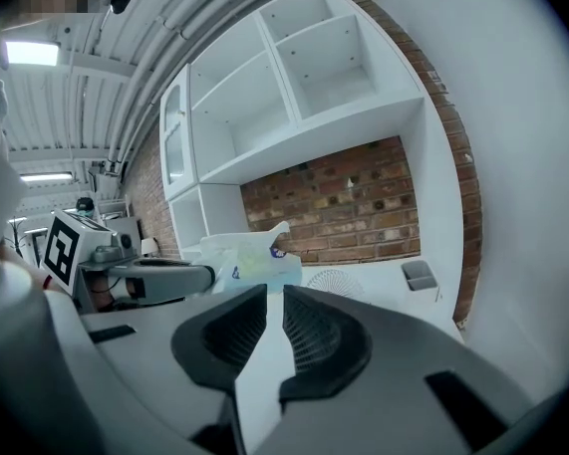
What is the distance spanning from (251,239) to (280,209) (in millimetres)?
536

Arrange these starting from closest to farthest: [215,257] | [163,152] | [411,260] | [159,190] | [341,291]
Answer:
[215,257] < [341,291] < [411,260] < [163,152] < [159,190]

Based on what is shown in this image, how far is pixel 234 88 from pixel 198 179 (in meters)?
0.373

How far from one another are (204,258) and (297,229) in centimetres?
55.6

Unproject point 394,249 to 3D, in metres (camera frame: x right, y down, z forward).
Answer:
(0.438, 0.094, 0.531)

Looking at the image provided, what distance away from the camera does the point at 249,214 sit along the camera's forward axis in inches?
31.45

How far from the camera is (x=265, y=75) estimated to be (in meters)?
0.372

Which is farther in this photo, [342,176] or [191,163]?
[342,176]

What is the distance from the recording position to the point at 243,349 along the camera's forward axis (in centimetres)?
7.9

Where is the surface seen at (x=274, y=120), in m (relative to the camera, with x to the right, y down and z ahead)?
(-0.040, -0.462, 0.559)

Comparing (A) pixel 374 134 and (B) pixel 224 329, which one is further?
(A) pixel 374 134

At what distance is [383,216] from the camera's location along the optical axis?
1.726 feet

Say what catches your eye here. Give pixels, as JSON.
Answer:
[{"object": "pack", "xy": [245, 260]}]

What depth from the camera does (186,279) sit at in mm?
123

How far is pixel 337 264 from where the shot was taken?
646mm

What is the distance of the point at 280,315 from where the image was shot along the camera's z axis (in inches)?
18.91

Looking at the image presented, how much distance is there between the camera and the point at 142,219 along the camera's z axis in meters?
1.756

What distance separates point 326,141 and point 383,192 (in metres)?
0.305
